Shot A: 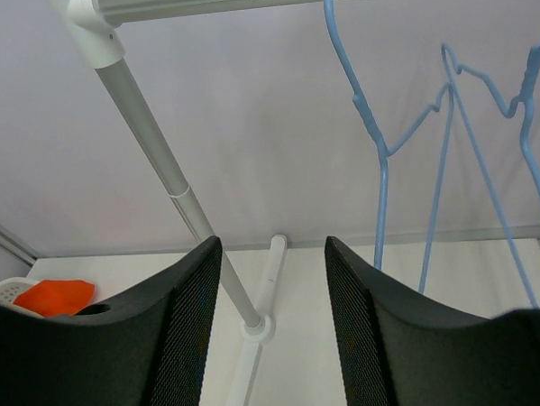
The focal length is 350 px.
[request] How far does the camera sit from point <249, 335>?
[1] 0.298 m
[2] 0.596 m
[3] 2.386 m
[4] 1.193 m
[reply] [2]
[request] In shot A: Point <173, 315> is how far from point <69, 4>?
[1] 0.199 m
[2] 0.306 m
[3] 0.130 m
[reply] [1]
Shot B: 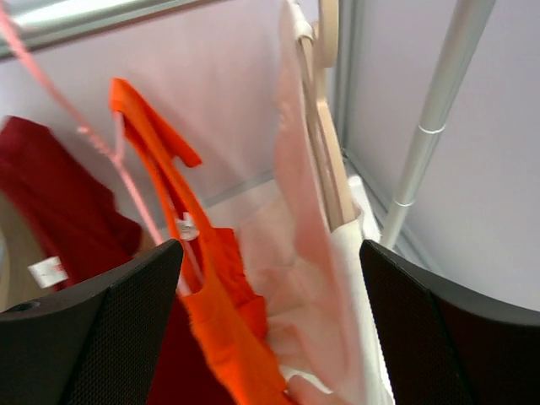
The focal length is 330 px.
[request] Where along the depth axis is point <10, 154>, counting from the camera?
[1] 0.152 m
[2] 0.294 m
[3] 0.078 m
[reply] [2]
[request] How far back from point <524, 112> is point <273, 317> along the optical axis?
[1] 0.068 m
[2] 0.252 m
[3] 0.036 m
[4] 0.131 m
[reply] [2]
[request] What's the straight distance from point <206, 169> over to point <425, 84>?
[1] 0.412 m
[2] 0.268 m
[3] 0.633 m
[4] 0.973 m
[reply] [1]
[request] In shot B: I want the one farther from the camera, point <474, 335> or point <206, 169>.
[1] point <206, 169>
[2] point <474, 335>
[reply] [1]
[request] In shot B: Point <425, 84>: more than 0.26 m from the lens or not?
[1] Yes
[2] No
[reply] [1]
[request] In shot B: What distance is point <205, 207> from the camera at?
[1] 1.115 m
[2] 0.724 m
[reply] [2]
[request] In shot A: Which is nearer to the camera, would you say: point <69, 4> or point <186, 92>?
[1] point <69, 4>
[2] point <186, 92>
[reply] [1]
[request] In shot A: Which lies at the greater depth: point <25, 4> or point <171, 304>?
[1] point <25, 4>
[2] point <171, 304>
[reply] [1]
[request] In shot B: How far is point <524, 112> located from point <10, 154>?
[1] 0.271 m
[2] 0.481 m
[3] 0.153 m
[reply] [2]
